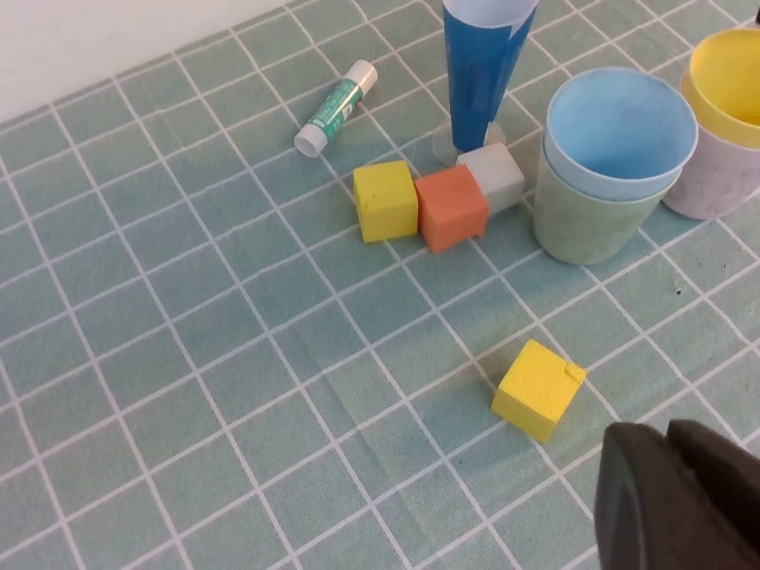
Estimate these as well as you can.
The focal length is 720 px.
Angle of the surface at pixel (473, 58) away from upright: 10 deg
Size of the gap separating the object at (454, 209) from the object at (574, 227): 1.0in
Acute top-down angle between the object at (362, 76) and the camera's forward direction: 34 deg
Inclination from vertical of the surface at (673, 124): 11 deg
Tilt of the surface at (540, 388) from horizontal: 1 deg
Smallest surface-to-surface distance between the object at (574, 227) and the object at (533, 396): 2.7in
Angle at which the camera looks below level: 61 deg
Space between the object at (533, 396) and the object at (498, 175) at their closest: 4.1in
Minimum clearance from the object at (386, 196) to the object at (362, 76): 1.9in
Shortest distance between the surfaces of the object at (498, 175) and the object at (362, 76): 3.5in
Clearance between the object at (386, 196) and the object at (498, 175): 1.3in
